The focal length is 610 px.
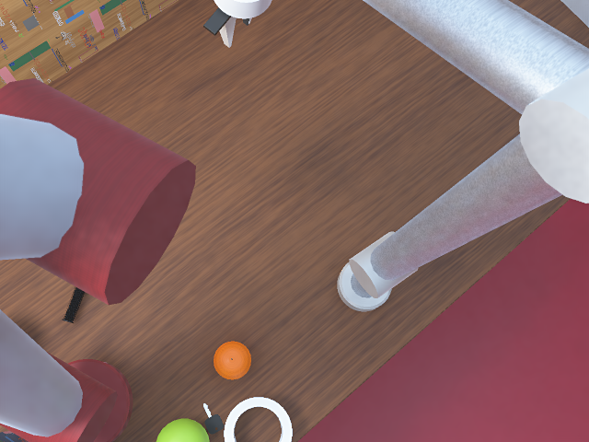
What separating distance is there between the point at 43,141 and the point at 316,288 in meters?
0.756

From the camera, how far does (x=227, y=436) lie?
0.937m

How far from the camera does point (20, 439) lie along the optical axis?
901 millimetres

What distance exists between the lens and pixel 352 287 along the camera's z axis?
3.338 ft

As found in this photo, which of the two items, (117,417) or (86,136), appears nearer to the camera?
(86,136)

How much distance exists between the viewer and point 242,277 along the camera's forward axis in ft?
3.459

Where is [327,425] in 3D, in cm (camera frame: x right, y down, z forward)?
(8.7, 54.6, 163.2)

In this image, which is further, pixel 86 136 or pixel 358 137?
pixel 358 137

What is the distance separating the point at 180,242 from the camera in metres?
1.064

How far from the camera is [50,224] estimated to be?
1.113 feet

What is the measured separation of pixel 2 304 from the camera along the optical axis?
3.333 ft

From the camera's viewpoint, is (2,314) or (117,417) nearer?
(2,314)

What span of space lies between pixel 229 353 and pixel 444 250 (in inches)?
18.07

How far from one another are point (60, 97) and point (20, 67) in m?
0.746

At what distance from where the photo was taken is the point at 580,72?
34.8cm

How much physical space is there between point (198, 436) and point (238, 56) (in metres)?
0.687

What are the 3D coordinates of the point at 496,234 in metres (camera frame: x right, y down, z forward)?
(0.365, 0.024, 1.106)
